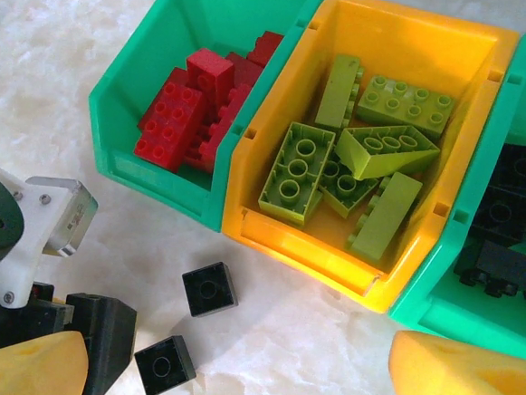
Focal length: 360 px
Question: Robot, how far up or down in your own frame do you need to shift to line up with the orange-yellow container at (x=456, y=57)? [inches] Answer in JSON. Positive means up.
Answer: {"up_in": 2.6}

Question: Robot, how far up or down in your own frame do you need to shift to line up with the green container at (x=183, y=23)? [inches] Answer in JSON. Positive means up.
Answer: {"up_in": 3.5}

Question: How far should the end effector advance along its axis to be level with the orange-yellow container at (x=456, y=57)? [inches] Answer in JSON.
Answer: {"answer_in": 7.1}

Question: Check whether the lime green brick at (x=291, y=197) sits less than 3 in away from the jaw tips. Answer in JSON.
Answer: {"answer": false}

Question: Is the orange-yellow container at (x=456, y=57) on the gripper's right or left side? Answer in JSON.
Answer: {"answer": "right"}

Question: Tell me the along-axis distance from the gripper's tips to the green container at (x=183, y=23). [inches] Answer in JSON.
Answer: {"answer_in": 10.5}

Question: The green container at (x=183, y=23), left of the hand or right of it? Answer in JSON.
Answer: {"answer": "left"}

